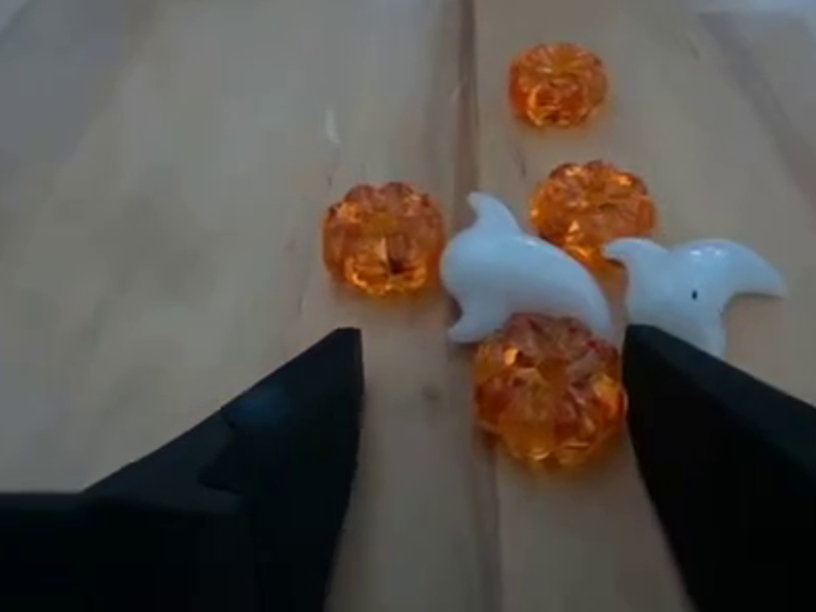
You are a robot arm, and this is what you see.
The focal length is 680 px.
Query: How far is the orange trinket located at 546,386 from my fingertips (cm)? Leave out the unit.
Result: 1.2
